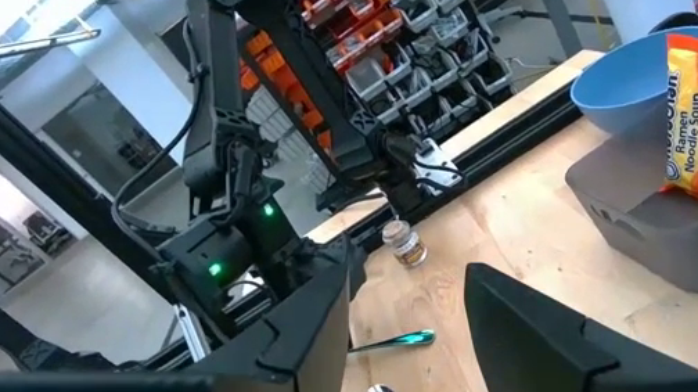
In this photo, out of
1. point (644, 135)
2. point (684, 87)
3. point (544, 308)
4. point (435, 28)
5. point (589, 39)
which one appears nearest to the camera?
point (544, 308)

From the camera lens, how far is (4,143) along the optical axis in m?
0.553

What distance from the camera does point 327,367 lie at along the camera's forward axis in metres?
0.076

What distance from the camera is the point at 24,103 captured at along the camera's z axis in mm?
4702

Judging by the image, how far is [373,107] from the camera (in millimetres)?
2256

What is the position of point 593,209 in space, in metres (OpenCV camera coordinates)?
(0.222, 0.013, 0.396)

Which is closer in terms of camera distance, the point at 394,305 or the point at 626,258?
the point at 626,258

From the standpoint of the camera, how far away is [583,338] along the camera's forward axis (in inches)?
2.55

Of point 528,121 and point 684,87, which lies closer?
point 684,87

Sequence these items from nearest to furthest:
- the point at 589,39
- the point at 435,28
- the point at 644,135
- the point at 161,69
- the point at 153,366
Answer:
1. the point at 644,135
2. the point at 153,366
3. the point at 435,28
4. the point at 589,39
5. the point at 161,69

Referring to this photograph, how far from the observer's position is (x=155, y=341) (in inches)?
108.24

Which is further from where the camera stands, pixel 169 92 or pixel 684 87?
pixel 169 92

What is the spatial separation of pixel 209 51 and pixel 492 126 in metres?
0.474

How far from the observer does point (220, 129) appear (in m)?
0.433

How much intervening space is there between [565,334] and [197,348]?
2.184 ft

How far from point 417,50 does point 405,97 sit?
250 mm

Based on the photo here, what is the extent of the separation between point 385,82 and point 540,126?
165.9 centimetres

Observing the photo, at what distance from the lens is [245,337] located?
6.7 centimetres

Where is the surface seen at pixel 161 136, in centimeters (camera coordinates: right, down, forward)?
(-216.8, -68.8, 522.8)

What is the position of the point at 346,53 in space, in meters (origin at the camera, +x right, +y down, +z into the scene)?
(-0.008, -0.697, 2.194)

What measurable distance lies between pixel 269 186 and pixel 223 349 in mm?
404

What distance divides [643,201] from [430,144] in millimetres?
387

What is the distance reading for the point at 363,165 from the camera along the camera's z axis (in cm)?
60.1
